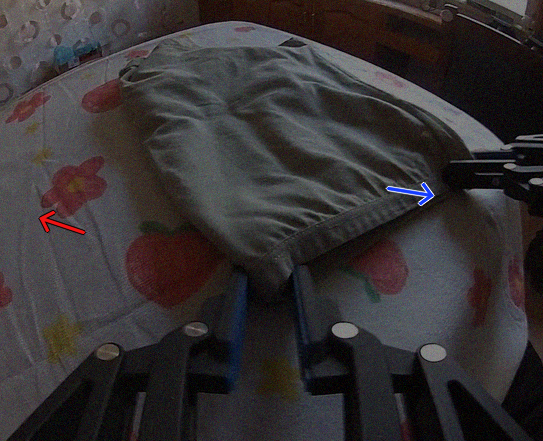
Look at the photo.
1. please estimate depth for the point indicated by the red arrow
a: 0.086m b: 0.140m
b: 0.140m
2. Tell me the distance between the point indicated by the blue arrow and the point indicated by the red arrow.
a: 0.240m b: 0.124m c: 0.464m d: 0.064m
a: 0.240m
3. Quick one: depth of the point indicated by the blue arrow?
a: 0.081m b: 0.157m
b: 0.157m
